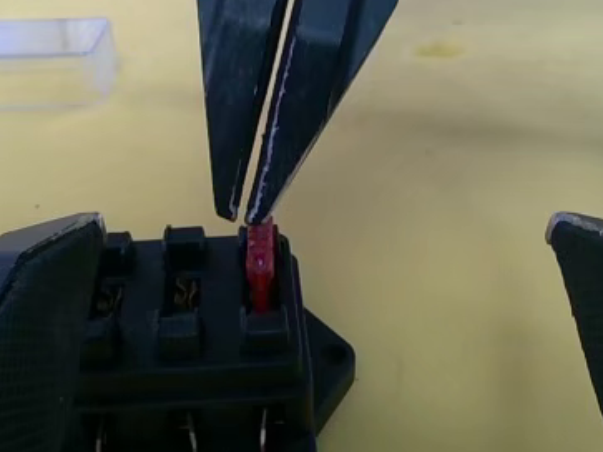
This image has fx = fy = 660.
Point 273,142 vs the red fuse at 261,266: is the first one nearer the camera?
yep

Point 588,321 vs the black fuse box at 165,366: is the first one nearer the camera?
yep

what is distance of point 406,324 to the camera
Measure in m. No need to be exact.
approx. 0.16 meters

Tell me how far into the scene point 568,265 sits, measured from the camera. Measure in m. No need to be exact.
approx. 0.10 meters

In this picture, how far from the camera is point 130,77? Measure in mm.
approx. 261 millimeters

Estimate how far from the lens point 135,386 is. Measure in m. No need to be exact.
approx. 0.12 meters

